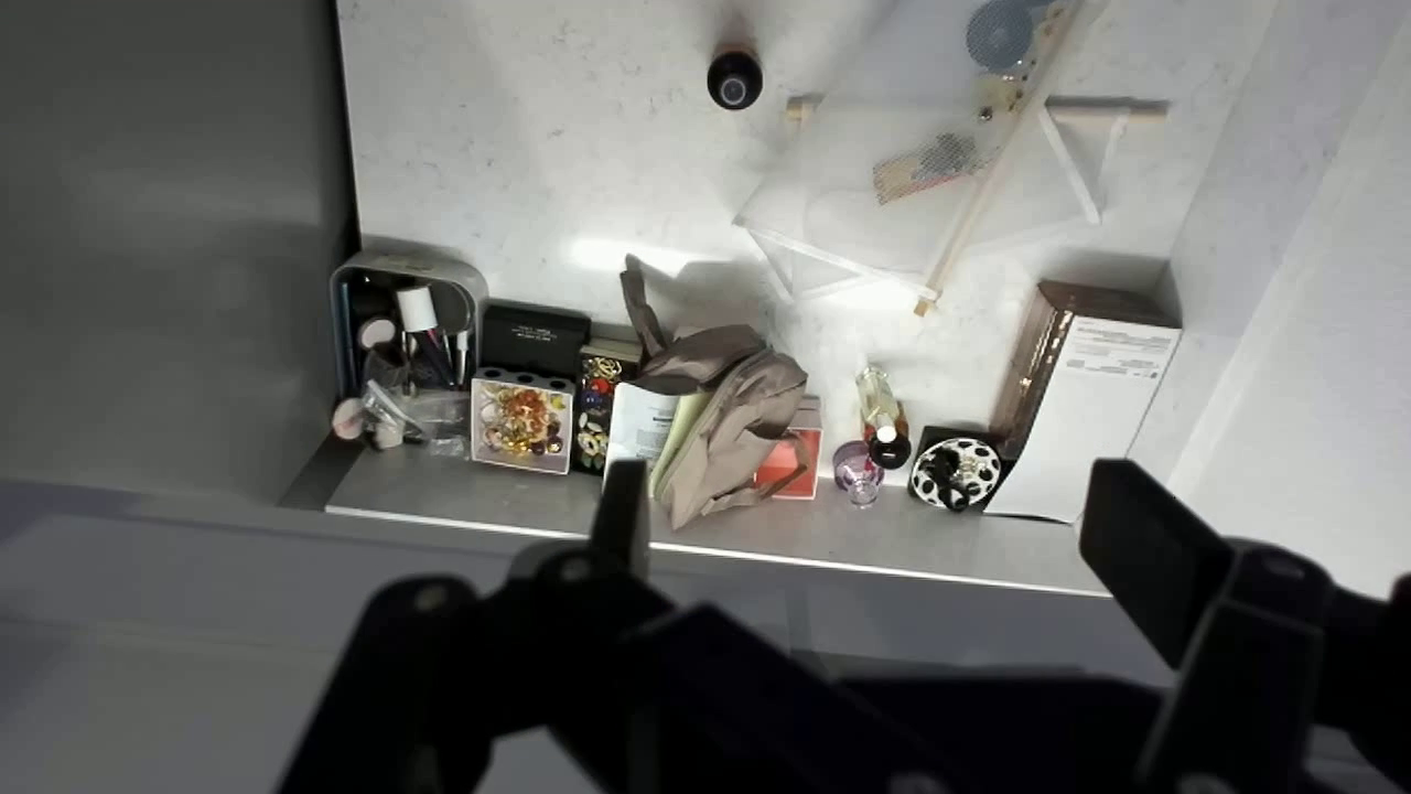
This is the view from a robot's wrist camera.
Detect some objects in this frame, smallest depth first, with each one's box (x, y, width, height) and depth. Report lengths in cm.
- black round bottle: [708, 49, 55, 61], 65.2 cm
- taupe fabric bag: [621, 257, 186, 272], 76.3 cm
- perfume bottle: [857, 365, 55, 105], 81.8 cm
- black box: [480, 303, 110, 77], 86.3 cm
- black box: [571, 337, 72, 138], 86.6 cm
- red box: [754, 396, 68, 104], 88.6 cm
- white box: [470, 367, 103, 107], 89.4 cm
- clear plastic bag: [363, 380, 107, 79], 90.3 cm
- perfume bottle: [833, 441, 52, 67], 93.2 cm

